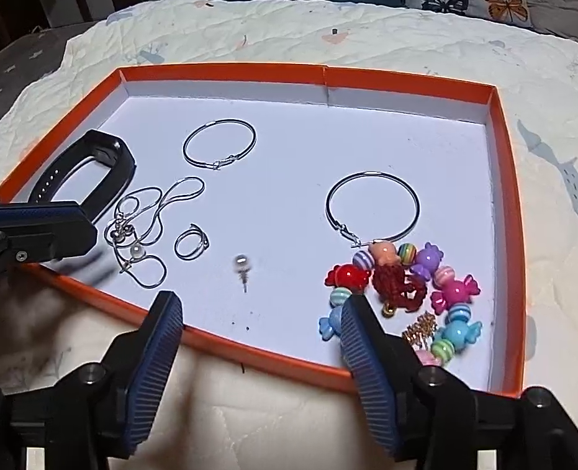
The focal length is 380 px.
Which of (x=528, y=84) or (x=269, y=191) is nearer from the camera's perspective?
(x=269, y=191)

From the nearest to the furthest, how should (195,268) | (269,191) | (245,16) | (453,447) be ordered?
(453,447) → (195,268) → (269,191) → (245,16)

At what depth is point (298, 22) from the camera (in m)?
0.34

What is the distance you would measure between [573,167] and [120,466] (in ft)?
0.92

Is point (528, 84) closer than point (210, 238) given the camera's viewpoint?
No

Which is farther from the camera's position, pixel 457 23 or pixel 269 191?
pixel 457 23

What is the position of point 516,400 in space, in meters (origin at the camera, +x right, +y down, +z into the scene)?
(0.052, 0.039, 0.070)

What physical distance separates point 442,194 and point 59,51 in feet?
1.70

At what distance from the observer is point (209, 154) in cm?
22.0

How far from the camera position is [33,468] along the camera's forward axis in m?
0.11

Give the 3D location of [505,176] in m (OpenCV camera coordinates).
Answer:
(0.104, -0.025, 0.160)

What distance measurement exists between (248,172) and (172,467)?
152mm

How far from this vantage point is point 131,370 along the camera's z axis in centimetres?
7.8

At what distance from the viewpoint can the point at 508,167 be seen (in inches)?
6.23

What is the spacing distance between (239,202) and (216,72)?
0.370 ft

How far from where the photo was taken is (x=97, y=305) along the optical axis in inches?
5.94

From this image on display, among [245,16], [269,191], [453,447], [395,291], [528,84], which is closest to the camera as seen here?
[453,447]

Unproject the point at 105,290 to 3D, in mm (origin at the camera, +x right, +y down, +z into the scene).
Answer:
(-87, 28, 167)

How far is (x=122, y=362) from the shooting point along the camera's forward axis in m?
0.08

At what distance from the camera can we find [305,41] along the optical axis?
30.5cm

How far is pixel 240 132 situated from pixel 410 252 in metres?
0.13

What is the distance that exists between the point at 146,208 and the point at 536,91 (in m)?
0.29

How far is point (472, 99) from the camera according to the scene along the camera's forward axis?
20.1 cm
